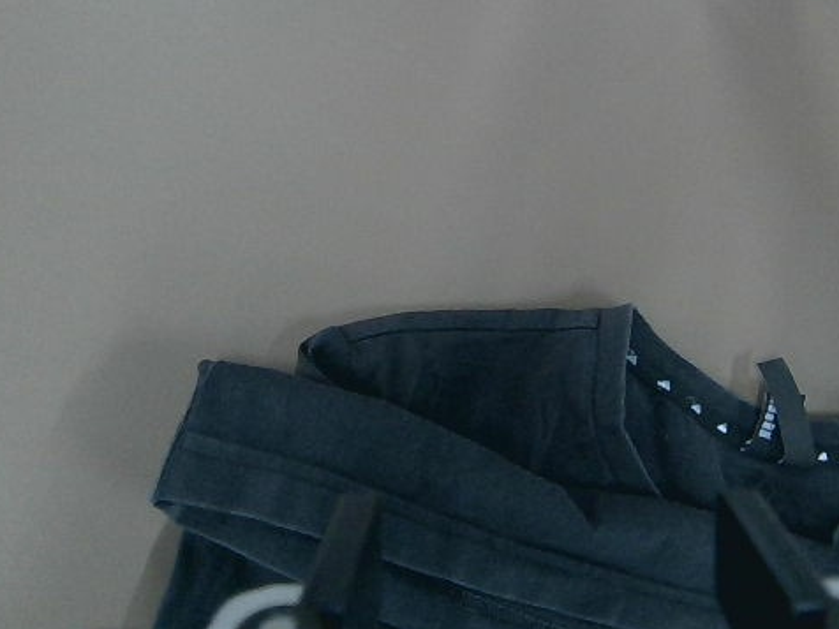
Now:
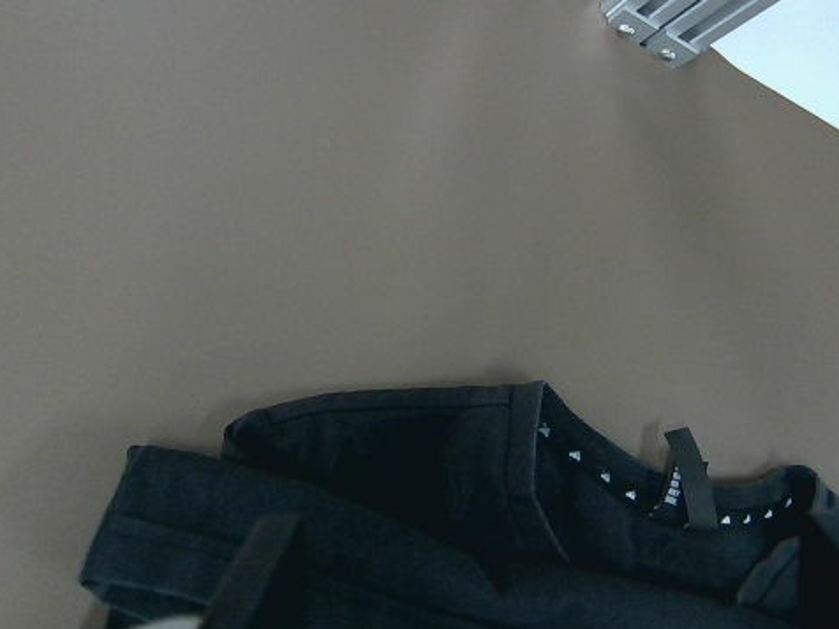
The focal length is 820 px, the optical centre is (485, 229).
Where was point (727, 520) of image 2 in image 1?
[823, 457]
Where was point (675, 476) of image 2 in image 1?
[770, 409]
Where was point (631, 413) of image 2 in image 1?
[721, 342]
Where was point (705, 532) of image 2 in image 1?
[801, 469]
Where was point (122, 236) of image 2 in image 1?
[187, 139]
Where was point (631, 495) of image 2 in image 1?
[723, 428]
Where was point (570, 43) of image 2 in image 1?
out of view
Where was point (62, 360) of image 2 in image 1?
[128, 268]
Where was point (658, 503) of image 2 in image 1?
[751, 436]
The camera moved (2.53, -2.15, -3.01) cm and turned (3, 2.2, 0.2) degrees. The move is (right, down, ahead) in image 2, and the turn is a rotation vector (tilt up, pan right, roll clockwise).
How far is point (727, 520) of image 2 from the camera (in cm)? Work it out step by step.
Same point in image 1: (823, 457)
Lens distortion: small
With the camera's turn undone = (823, 457) rotated by (-3, -2.2, -0.2) degrees = (793, 499)
Disparity in x = 793 - 727 = 66 px
Pixels from centre = 793 - 485 = 308 px
Depth = (focal length * move right - pixels from centre * move ahead) / disparity = (820 * 2.53 - 308 * (-3.01)) / 66 = (2074.6 - (-927.08)) / 66 = 3001.68 / 66 = 45.5 cm
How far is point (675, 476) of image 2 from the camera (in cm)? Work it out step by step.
Same point in image 1: (770, 409)
Lens distortion: small
With the camera's turn undone = (770, 409) rotated by (-3, -2.2, -0.2) degrees = (739, 451)
Disparity in x = 739 - 675 = 64 px
Pixels from centre = 739 - 485 = 254 px
Depth = (focal length * move right - pixels from centre * move ahead) / disparity = (820 * 2.53 - 254 * (-3.01)) / 64 = (2074.6 - (-764.54)) / 64 = 2839.14 / 64 = 44.4 cm
